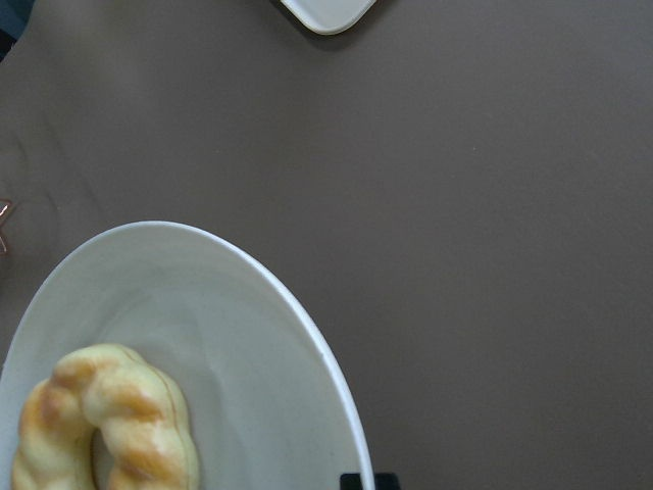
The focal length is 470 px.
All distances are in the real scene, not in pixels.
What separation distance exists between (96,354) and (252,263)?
10.0cm

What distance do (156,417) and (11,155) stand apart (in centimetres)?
50.5

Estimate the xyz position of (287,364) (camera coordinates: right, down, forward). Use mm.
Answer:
(-14, 43, 166)

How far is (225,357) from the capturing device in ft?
0.623

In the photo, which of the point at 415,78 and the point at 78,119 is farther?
the point at 78,119

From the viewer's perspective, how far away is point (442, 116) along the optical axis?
14.58 inches

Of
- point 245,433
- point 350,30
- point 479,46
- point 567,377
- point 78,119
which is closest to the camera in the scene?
point 245,433

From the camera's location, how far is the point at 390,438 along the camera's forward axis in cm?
36.3

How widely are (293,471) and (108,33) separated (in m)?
0.522

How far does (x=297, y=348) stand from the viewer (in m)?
0.160

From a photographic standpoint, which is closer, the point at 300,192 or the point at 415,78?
the point at 415,78

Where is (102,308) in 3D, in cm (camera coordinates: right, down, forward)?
(-10.5, 3.0, 21.9)

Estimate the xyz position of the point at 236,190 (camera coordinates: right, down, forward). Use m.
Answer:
(-0.085, -0.049, 0.437)

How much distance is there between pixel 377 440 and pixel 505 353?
12.0 centimetres

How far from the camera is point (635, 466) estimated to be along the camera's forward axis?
0.995 feet

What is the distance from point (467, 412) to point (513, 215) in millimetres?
148

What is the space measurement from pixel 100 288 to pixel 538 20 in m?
0.346

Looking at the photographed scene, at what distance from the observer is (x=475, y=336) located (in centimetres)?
34.7

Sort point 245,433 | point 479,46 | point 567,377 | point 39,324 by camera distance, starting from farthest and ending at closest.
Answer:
point 479,46 > point 567,377 > point 39,324 > point 245,433

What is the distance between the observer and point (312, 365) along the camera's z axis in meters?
0.155

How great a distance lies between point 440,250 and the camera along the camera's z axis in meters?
0.362

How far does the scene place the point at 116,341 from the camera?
22.2 centimetres
